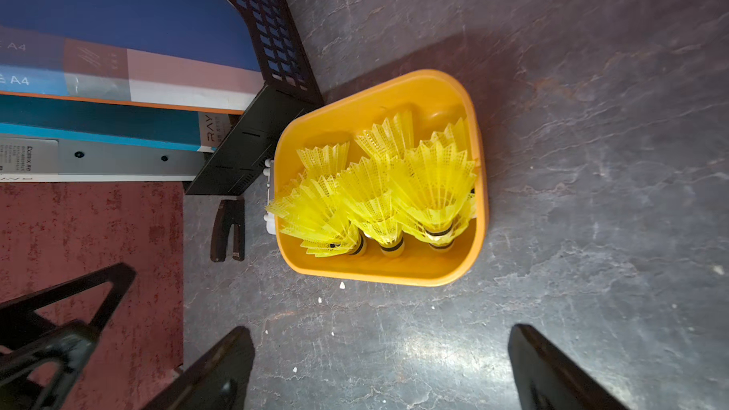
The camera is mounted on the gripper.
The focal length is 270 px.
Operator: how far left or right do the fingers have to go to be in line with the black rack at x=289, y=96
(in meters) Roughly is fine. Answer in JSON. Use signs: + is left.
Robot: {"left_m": 0.11}
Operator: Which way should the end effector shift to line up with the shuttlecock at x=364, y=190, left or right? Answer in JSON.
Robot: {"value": "left"}
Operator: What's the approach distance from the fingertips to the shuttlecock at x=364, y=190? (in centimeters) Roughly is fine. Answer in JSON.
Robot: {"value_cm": 15}
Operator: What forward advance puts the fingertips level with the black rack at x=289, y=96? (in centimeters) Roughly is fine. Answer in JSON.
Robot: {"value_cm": 28}
